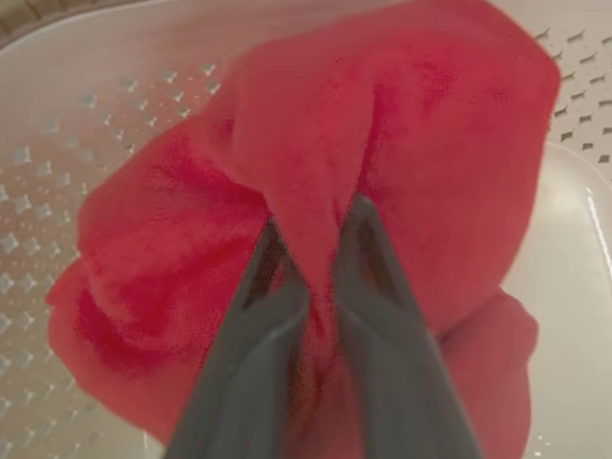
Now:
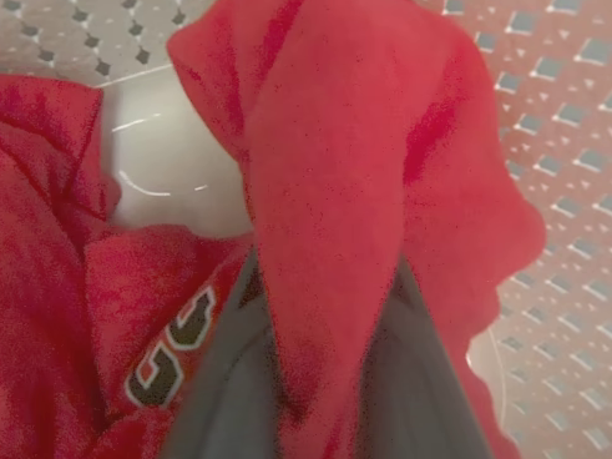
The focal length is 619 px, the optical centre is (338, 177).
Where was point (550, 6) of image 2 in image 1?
out of view
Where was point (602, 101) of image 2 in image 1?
out of view
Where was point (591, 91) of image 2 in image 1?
out of view
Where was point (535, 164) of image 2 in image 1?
out of view
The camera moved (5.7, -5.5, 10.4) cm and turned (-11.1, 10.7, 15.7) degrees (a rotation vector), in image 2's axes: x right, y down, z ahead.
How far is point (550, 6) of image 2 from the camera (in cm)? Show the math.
In image 1: out of view, so can't triangulate
Depth by eye ≈ 16.3 cm
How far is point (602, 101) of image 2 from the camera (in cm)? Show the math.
In image 1: out of view, so can't triangulate
Depth by eye ≈ 17.0 cm
